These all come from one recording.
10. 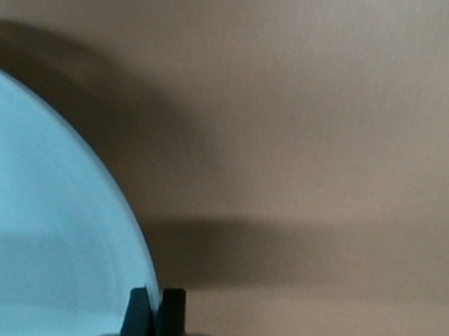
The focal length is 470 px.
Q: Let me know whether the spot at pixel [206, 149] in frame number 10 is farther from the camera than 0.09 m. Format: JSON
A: {"answer": true}
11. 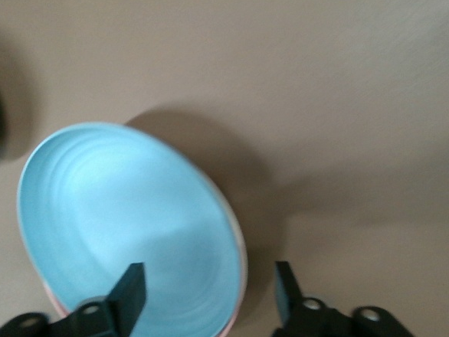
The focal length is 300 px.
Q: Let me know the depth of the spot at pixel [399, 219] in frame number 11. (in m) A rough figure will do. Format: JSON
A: {"answer_m": 0.21}
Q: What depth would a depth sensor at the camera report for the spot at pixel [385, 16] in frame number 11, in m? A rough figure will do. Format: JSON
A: {"answer_m": 0.18}
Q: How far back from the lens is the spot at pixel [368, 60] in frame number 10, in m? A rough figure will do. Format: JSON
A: {"answer_m": 0.15}
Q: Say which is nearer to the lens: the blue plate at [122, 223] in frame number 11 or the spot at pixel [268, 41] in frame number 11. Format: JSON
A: {"answer": "spot at pixel [268, 41] in frame number 11"}
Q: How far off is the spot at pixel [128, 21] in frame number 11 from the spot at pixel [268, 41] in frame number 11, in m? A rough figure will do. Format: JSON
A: {"answer_m": 0.12}
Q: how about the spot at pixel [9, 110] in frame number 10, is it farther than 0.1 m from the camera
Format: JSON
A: {"answer": true}
